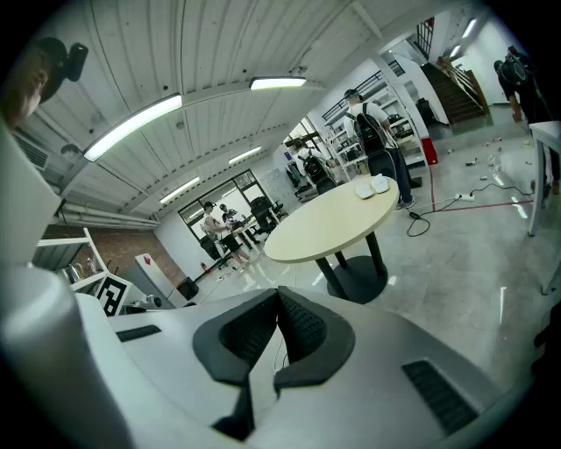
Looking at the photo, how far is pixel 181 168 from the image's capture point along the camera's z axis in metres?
2.75

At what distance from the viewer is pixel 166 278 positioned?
6.490 feet

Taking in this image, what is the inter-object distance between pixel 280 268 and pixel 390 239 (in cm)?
155.4

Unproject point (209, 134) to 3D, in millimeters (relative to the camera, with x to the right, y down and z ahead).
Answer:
(-1512, -1882, 2410)

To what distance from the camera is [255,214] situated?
297.2 centimetres

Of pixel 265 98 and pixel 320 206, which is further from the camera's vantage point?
pixel 265 98

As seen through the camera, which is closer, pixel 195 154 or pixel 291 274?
pixel 291 274

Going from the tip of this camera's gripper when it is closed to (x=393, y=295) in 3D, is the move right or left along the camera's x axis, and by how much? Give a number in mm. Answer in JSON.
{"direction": "right", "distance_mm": 854}

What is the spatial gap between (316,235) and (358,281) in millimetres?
788

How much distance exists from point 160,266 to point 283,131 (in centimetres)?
593.7

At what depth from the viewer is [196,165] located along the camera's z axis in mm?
2936

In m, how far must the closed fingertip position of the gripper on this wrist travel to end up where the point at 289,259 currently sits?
0.51

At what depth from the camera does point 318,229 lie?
698mm

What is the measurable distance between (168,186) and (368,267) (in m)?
4.62

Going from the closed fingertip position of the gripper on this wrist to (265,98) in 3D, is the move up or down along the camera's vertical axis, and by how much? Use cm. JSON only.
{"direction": "up", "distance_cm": 271.4}

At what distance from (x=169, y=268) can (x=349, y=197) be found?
4892 mm

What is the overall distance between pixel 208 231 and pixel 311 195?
411.2 cm

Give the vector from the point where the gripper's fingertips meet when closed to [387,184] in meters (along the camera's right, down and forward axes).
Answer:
(0.604, -0.250, 0.483)

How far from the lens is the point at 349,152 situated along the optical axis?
3.10 metres

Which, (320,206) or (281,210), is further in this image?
(281,210)

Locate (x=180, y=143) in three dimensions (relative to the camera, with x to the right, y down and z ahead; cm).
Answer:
(-190.7, -150.4, 201.4)

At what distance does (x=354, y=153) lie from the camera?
3015 millimetres

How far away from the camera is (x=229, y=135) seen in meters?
2.95

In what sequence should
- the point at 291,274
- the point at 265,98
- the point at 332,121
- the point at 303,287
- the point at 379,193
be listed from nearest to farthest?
the point at 379,193, the point at 303,287, the point at 291,274, the point at 265,98, the point at 332,121

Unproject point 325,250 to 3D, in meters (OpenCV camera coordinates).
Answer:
(0.184, 0.115, 0.493)

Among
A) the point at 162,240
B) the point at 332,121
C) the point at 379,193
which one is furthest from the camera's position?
the point at 162,240

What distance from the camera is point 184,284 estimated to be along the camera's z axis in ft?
10.08
